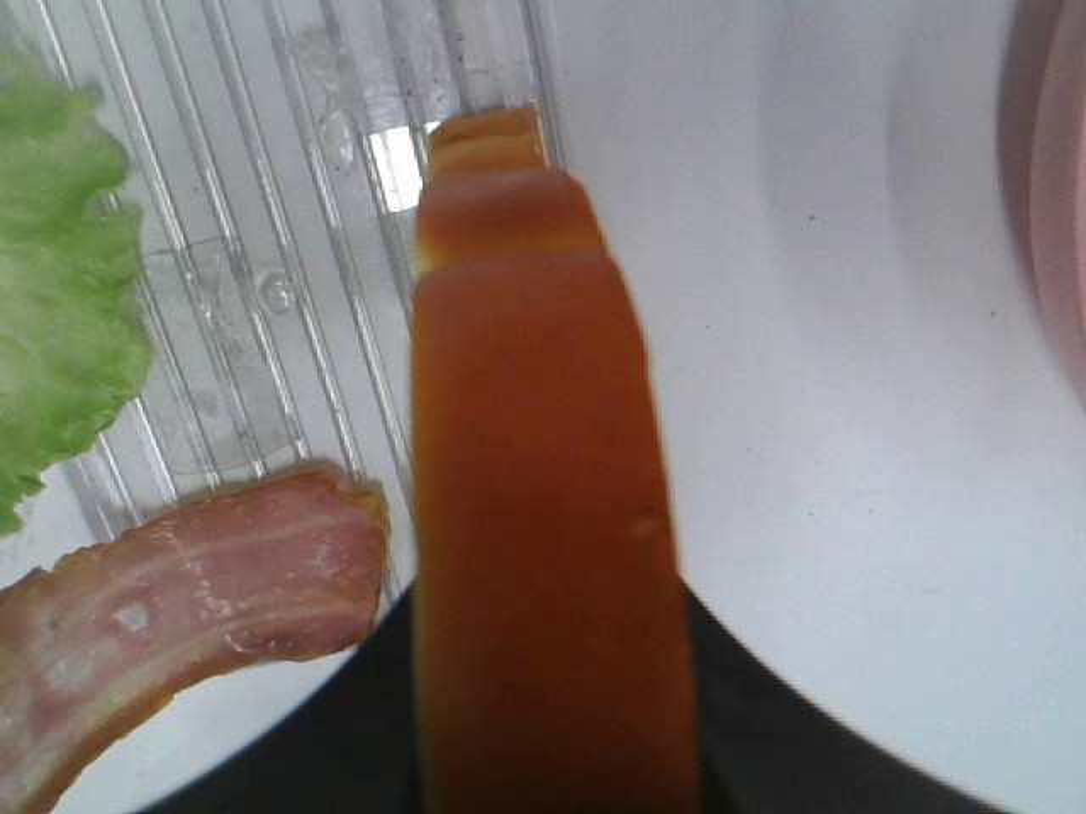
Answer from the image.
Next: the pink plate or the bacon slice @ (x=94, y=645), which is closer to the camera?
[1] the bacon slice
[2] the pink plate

2

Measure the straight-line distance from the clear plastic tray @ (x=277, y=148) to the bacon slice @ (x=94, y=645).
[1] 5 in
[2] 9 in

1

